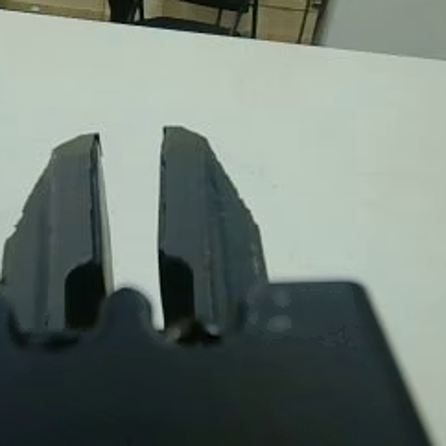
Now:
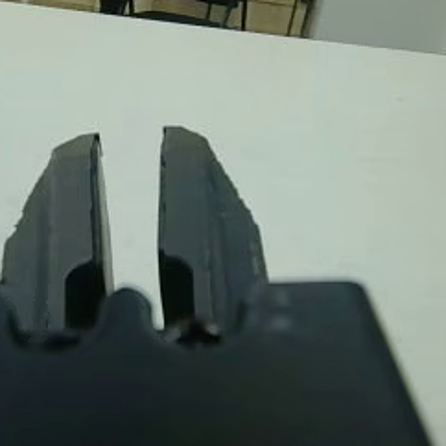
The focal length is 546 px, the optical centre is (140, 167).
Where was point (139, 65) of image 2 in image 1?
[136, 73]
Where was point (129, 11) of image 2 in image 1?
[139, 18]
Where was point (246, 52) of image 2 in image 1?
[253, 60]
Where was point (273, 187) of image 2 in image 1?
[265, 200]
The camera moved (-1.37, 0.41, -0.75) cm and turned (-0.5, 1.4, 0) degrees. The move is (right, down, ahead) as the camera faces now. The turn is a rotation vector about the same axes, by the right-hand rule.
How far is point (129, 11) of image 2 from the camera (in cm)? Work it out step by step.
Match in image 1: (139, 18)
Lens distortion: small
With the camera's turn undone = (139, 18) rotated by (0.5, -1.4, 0) degrees = (126, 13)
Parallax in x = 126 - 129 = -3 px, too small to triangulate
Depth by eye ≈ 234.2 cm
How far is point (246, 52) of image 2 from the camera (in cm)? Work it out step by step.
Match in image 1: (253, 60)
Lens distortion: small
With the camera's turn undone = (253, 60) rotated by (0.5, -1.4, 0) degrees = (239, 56)
Parallax in x = 239 - 246 = -7 px, too small to triangulate
Depth by eye ≈ 58.7 cm
